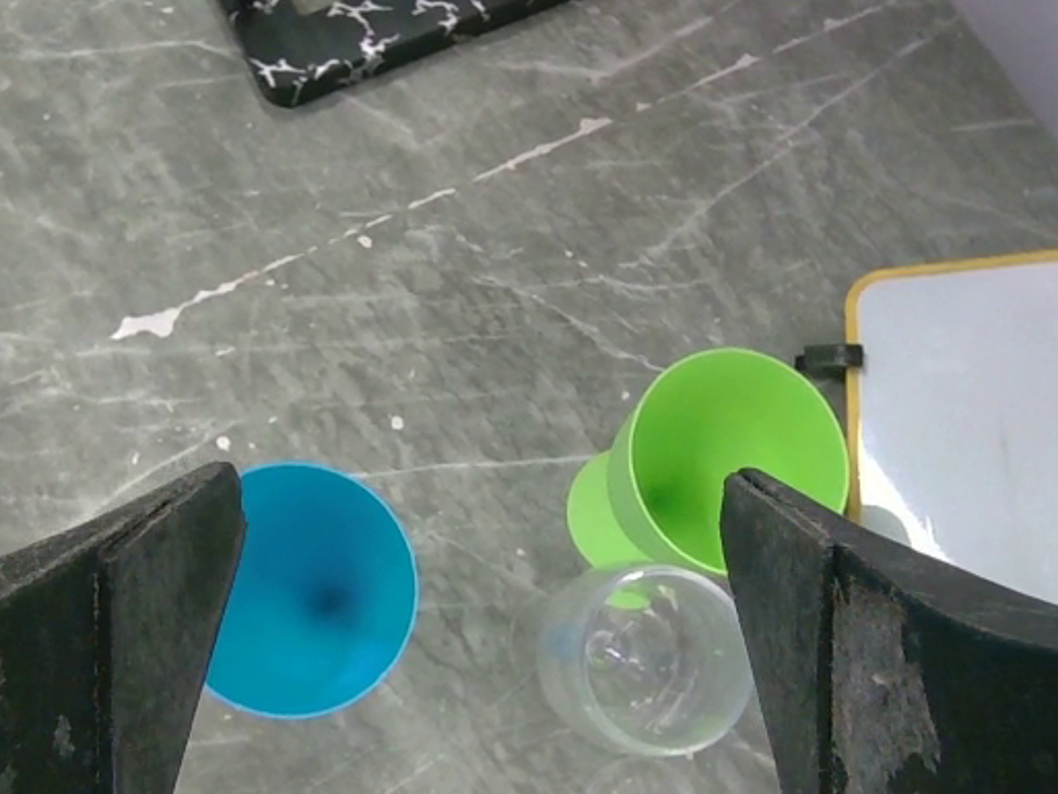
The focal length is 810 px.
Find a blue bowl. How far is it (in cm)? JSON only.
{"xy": [324, 590], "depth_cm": 38.6}
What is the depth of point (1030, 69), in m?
0.54
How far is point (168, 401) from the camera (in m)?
0.44
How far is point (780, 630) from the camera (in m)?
0.12
